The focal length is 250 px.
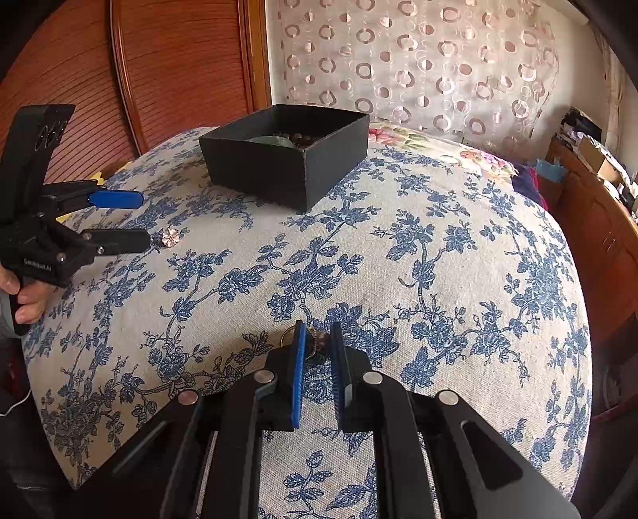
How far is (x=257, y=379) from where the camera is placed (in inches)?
3.02

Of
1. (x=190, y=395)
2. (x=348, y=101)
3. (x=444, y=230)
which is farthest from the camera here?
(x=348, y=101)

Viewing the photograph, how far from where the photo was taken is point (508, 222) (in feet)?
0.64

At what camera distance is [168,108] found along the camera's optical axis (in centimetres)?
70.9

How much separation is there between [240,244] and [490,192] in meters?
0.28

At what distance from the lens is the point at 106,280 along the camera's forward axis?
0.521 ft

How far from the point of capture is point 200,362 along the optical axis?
0.12 meters

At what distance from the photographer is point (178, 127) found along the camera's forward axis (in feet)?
2.64

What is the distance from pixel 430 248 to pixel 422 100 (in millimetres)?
1963

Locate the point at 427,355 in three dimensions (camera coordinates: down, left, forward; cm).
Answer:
(4.7, -6.1, 12.1)

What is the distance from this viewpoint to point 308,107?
24.7cm

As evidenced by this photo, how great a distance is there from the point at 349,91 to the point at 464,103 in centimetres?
94.0

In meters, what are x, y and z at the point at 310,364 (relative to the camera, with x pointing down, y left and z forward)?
(0.049, 0.004, 0.121)

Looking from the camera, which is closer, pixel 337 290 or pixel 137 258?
pixel 337 290

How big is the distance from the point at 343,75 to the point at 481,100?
1.12m

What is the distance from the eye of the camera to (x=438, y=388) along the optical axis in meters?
0.11

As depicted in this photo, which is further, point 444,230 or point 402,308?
point 444,230

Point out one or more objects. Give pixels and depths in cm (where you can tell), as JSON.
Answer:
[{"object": "wooden wardrobe", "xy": [168, 68]}, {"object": "bed cover", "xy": [439, 260], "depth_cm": 16.4}, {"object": "dark bead", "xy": [320, 341], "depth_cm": 12.4}]
